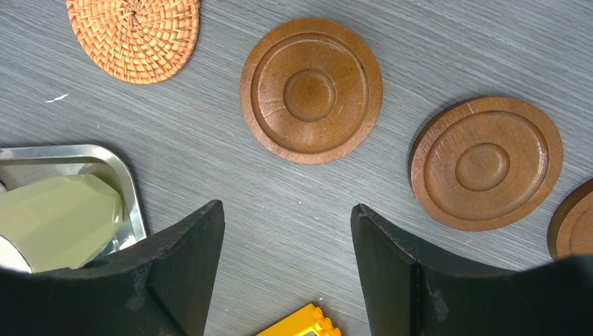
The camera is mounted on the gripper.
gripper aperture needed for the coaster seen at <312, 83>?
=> ~108 mm
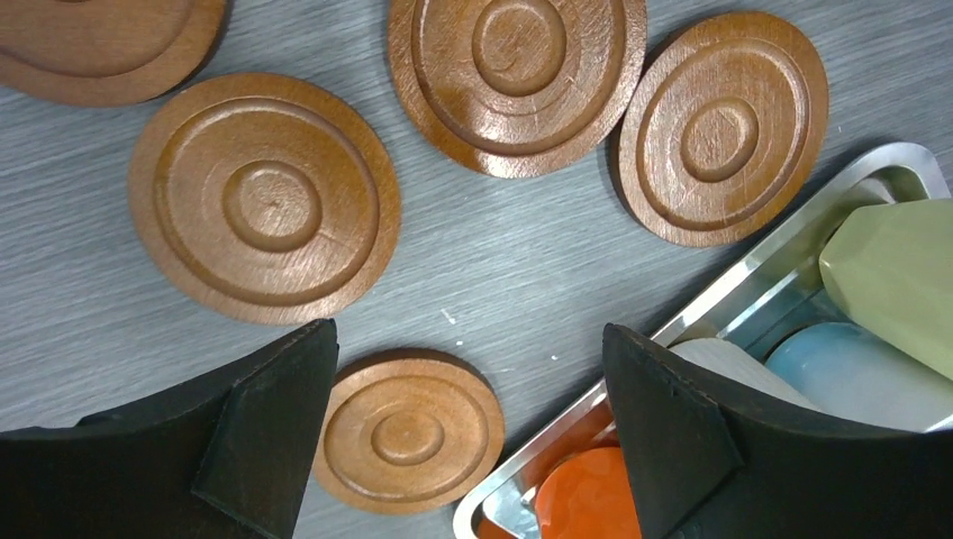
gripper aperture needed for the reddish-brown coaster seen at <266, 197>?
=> ~108 mm
